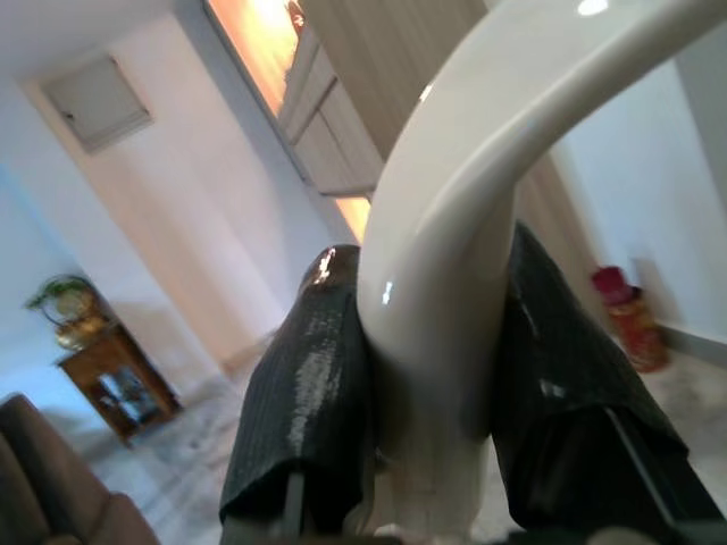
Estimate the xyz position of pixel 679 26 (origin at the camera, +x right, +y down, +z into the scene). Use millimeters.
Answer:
(49, -36, 70)

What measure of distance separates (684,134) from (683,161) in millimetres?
58

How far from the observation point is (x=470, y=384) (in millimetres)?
67

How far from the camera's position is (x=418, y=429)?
2.83 inches

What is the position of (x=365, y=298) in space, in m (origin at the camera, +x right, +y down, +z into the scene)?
(0.001, 0.005, 0.064)

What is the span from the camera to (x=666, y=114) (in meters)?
0.92

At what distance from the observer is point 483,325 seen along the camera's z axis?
63 millimetres

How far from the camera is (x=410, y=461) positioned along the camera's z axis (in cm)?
7.6

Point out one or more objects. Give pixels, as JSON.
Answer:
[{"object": "curved cream handle", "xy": [477, 216]}]

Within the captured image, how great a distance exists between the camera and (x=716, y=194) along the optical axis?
913mm

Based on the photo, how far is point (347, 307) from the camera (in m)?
0.07

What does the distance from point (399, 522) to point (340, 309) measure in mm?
48

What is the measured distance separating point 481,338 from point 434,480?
3.1 cm

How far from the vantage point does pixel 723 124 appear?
2.867 ft
